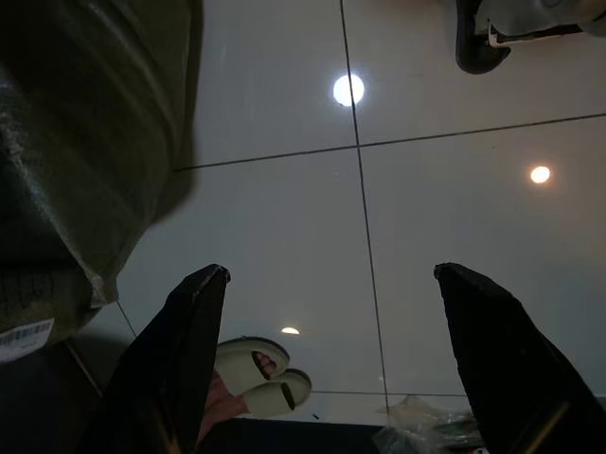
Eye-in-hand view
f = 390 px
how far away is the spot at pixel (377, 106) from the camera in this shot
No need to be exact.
593 millimeters
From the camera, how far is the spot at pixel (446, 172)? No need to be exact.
619 millimeters
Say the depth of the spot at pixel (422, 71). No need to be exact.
556 millimeters
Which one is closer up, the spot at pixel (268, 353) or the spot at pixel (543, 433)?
the spot at pixel (543, 433)
